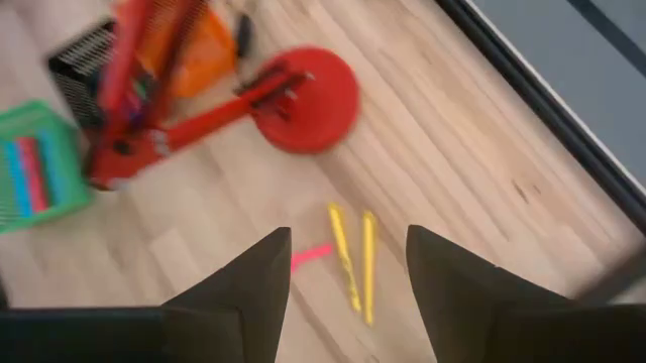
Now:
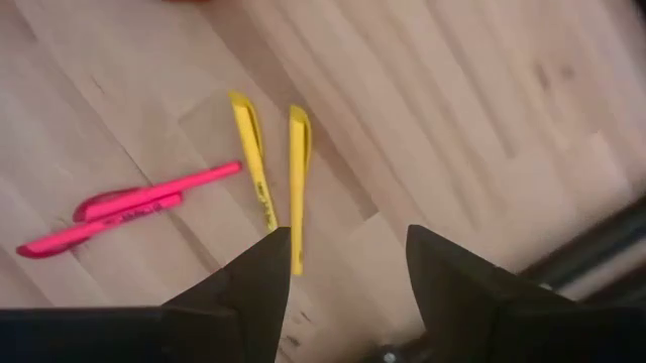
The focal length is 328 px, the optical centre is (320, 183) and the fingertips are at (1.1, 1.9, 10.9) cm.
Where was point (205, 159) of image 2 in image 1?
[311, 243]
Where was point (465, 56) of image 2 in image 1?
[468, 180]
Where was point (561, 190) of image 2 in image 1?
[548, 264]
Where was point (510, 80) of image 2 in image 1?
[499, 192]
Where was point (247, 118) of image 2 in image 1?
[337, 216]
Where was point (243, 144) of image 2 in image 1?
[334, 232]
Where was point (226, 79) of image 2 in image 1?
[325, 194]
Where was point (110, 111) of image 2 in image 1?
[255, 213]
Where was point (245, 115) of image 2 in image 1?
[335, 214]
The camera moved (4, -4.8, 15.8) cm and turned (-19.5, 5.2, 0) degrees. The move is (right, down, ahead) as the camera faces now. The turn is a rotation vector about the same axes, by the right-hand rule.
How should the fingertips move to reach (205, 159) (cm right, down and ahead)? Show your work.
Same point in image 1: (311, 243)
Lens distortion: small
With the camera's turn undone = (311, 243) rotated by (19.5, -5.2, 0) degrees = (281, 130)
Shift in x = 281 − 205 = 76 px
Pixels from centre = 281 − 320 = -39 px
Depth = (focal length × move right − pixels from centre × move ahead) ÷ shift = (328 × 4 − (-39) × 15.8) ÷ 76 = (1312 − (-616.2)) ÷ 76 = 1928.2 ÷ 76 = 25.4 cm
Right of the camera = (x − centre x) × depth ÷ focal length = (205 − 320) × 25.4 ÷ 328 = -8.9 cm
Down from the camera = (y − centre y) × depth ÷ focal length = (159 − 183) × 25.4 ÷ 328 = -1.9 cm
Offset = (right, down, depth) − fingertips = (-8.9, -1.9, 25.4) − (1.1, 1.9, 10.9) = (-10.0, -3.8, 14.5) cm
If I closed now, would that point be between the fingertips? no
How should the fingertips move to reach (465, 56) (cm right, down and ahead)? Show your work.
Same point in image 1: (468, 180)
Lens distortion: small
With the camera's turn undone = (468, 180) rotated by (19.5, -5.2, 0) degrees = (441, 66)
Shift in x = 441 − 465 = -24 px
Pixels from centre = 441 − 320 = 121 px
Depth = (focal length × move right − pixels from centre × move ahead) ÷ shift = (328 × 4 − 121 × 15.8) ÷ (-24) = (1312 − 1911.8) ÷ (-24) = -599.8 ÷ (-24) = 25.0 cm
Right of the camera ≈ 11.2 cm
Down from the camera ≈ -9.8 cm
Offset = (right, down, depth) − fingertips = (11.2, -9.8, 25.0) − (1.1, 1.9, 10.9) = (10.1, -11.7, 14.1) cm
If I closed now, would that point be between the fingertips? no
